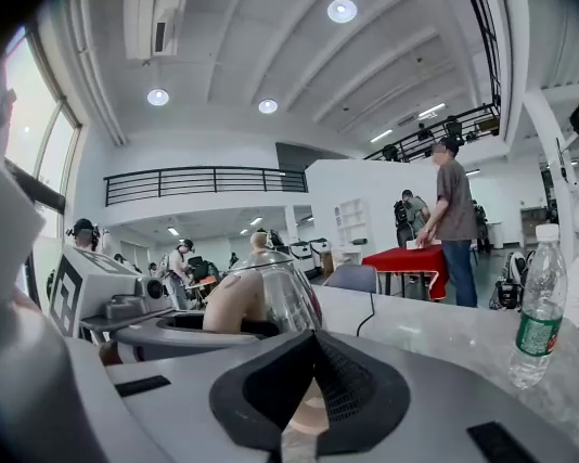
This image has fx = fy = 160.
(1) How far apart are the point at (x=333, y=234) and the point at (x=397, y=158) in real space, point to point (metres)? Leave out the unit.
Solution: 3.09
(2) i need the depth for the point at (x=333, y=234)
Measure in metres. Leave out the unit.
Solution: 4.41
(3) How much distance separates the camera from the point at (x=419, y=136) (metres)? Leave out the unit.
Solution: 3.49
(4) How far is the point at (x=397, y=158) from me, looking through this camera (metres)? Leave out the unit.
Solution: 4.16
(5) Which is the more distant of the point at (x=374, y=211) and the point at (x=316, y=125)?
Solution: point at (x=316, y=125)
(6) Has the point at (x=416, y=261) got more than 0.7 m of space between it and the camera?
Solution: Yep.
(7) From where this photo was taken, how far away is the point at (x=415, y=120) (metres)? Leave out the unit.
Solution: 4.88
